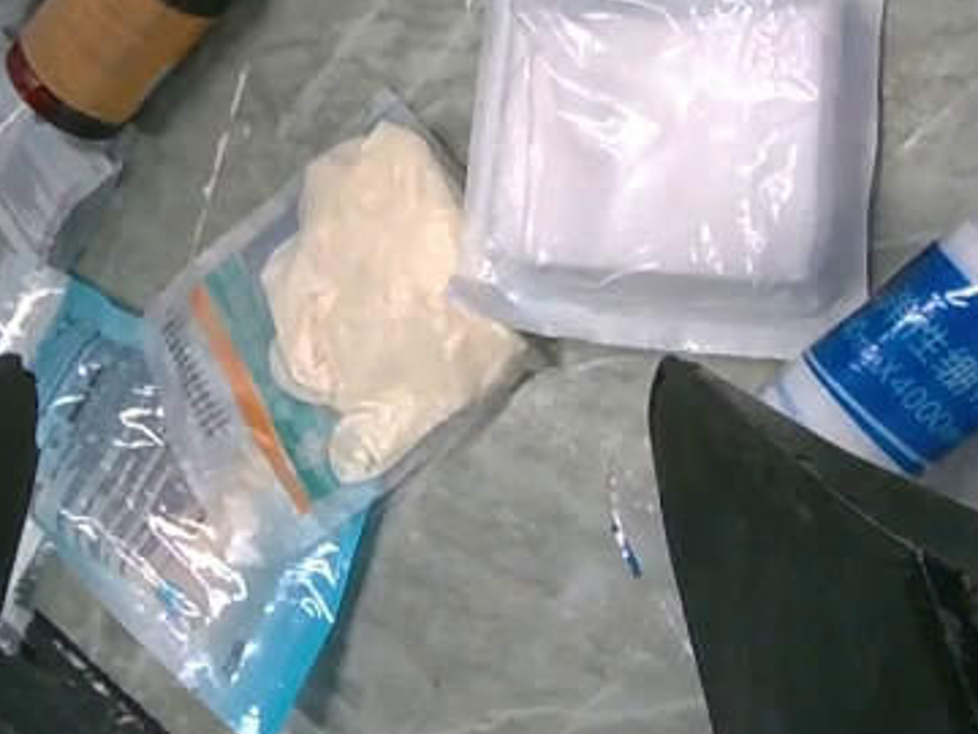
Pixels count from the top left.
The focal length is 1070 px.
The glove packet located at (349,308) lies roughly 15 cm from the fingertips.
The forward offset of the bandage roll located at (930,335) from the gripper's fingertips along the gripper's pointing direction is 3 cm.
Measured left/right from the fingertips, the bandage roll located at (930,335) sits 11 cm to the right.
